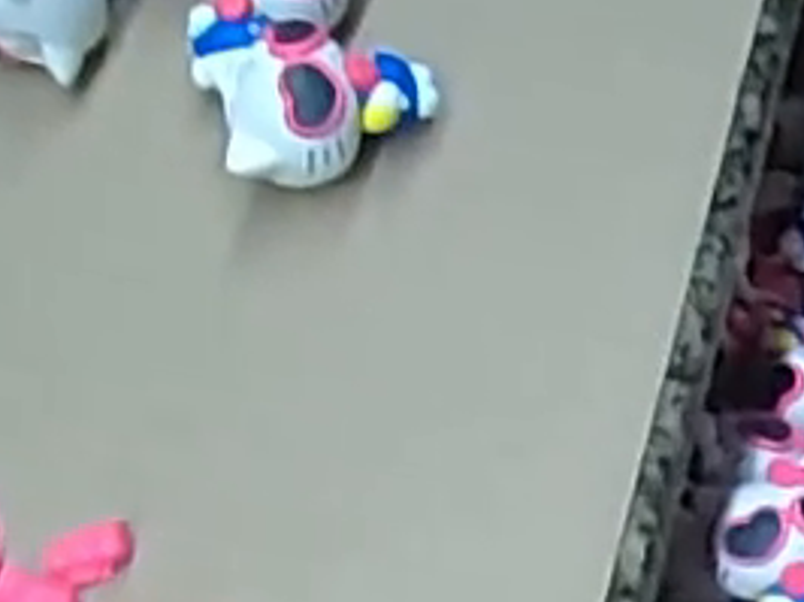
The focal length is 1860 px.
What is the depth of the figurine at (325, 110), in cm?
30.0
